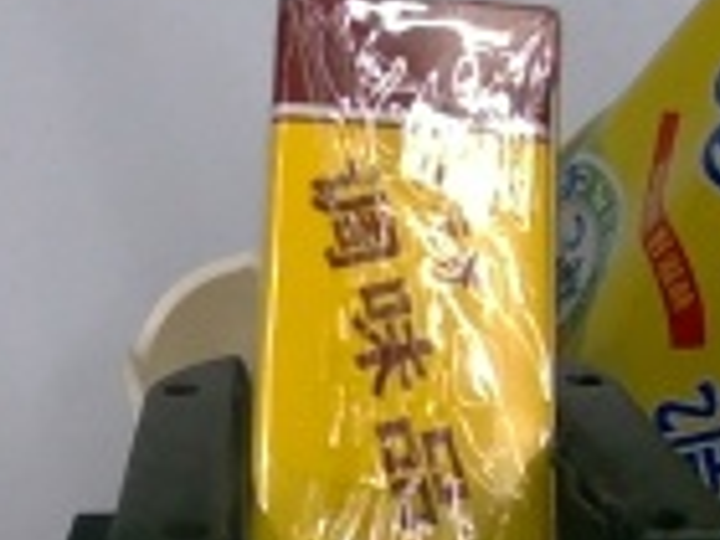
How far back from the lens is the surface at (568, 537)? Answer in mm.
Roughly 85 mm.
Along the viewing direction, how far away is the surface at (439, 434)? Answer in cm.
That's 9.0 cm.
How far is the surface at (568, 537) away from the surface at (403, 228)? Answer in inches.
Best guess: 1.1 in.
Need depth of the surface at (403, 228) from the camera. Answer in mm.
95 mm or so.
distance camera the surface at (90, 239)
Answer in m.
The depth is 0.281 m.
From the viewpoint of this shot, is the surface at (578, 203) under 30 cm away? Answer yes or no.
Yes
